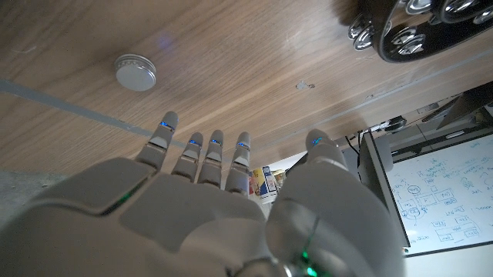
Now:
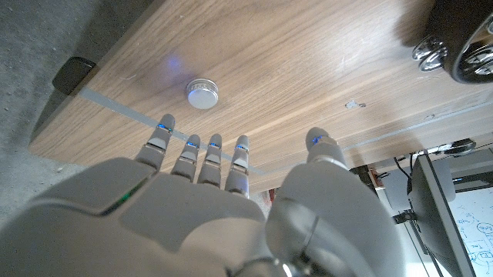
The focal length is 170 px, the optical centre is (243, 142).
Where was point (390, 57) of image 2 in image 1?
[331, 36]
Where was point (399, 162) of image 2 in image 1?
[350, 141]
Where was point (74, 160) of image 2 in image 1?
out of view
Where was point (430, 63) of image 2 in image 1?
[362, 42]
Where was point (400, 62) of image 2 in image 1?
[339, 42]
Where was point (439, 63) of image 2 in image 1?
[369, 42]
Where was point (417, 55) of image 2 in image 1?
[353, 34]
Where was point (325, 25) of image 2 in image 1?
out of view
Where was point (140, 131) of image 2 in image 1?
[67, 122]
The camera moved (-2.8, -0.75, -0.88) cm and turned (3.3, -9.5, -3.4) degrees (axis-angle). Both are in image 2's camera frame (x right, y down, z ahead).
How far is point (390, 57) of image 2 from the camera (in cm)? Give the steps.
Match in image 1: (331, 36)
Lens distortion: small, but non-square pixels can throw off triangulation
Depth by eye ~ 20.6 cm
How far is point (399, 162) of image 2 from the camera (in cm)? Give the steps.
Match in image 1: (350, 141)
Lens distortion: small
Without the rotation = (350, 141) rotated by (-3.3, 9.5, 3.4) degrees = (394, 159)
Parallax in x = 394 - 399 = -5 px, too small to triangulate
Depth by eye ~ 69.8 cm
